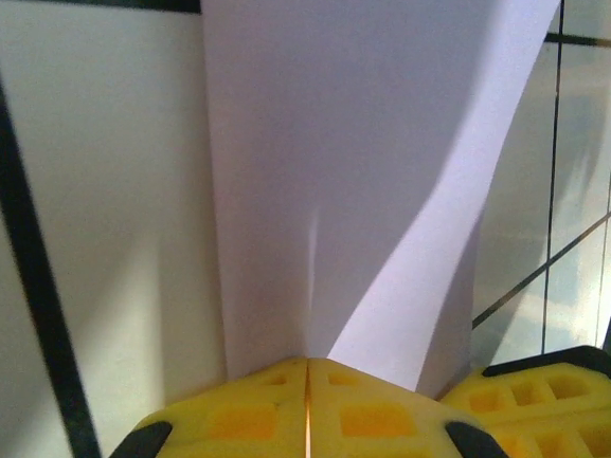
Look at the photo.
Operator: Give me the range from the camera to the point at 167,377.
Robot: 74 mm
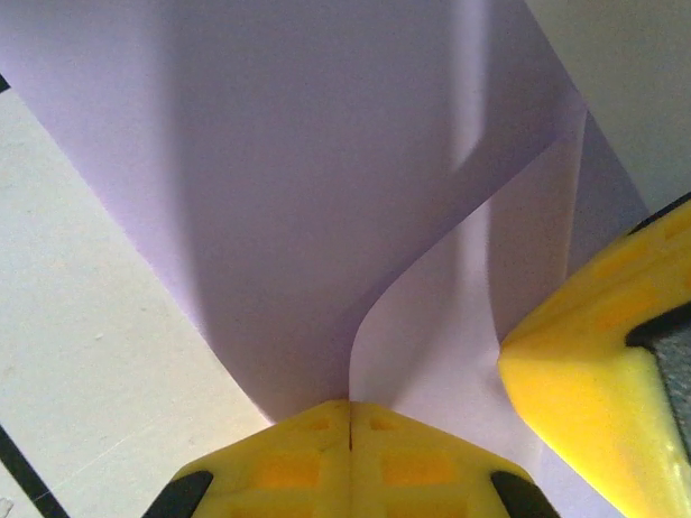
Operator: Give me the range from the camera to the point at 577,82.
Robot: 99 mm
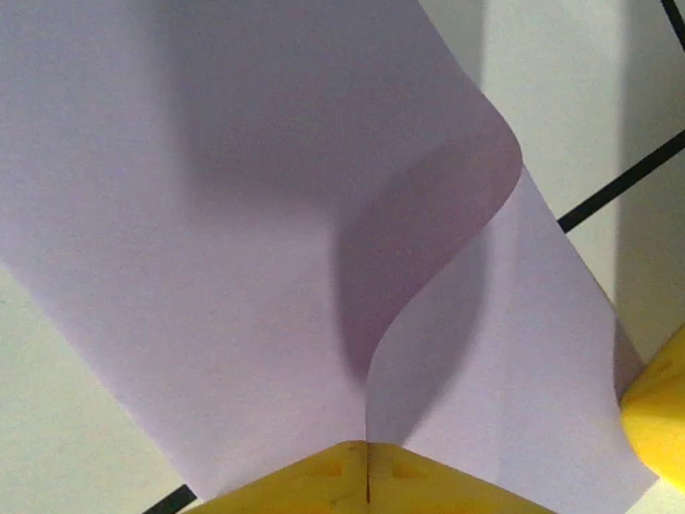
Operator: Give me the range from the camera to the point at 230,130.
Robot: 108 mm
